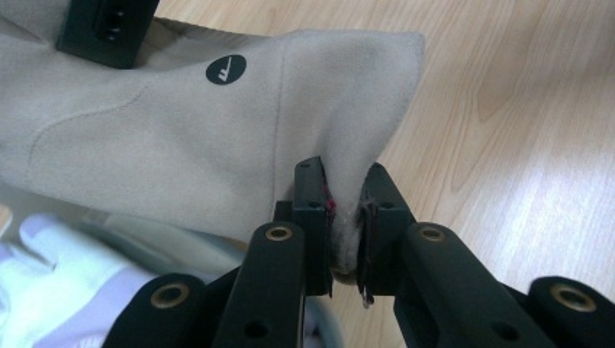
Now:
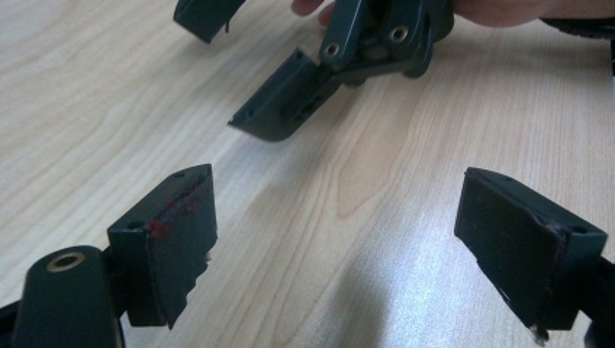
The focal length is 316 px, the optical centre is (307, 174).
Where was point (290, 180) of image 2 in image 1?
[446, 101]
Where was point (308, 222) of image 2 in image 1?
[462, 124]
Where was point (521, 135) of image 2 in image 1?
out of view
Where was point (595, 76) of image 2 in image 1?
out of view
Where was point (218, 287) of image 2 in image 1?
[417, 164]
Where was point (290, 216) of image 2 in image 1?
[450, 122]
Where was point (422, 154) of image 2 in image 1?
[541, 66]
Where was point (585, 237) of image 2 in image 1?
on the gripper
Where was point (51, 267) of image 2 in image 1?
on the gripper
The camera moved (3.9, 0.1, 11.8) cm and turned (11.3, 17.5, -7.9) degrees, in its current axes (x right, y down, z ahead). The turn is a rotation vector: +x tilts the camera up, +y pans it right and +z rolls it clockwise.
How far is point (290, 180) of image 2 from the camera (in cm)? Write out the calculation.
Same point in image 1: (446, 101)
Lens distortion: small
Corrected for the turn = (446, 101) rotated by (-11.3, -17.5, 7.9) degrees = (344, 180)
Shift in x = 344 - 290 = 54 px
Pixels from centre = 344 - 307 = 37 px
Depth = (focal length * move right - pixels from centre * move ahead) / shift = (316 * 3.9 - 37 * 11.8) / 54 = (1232.4 - 436.6) / 54 = 795.8 / 54 = 14.7 cm
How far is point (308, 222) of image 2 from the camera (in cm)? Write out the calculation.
Same point in image 1: (462, 124)
Lens distortion: small
Corrected for the turn = (462, 124) rotated by (-11.3, -17.5, 7.9) degrees = (355, 202)
Shift in x = 355 - 308 = 47 px
Pixels from centre = 355 - 307 = 48 px
Depth = (focal length * move right - pixels from centre * move ahead) / shift = (316 * 3.9 - 48 * 11.8) / 47 = (1232.4 - 566.4) / 47 = 666 / 47 = 14.2 cm
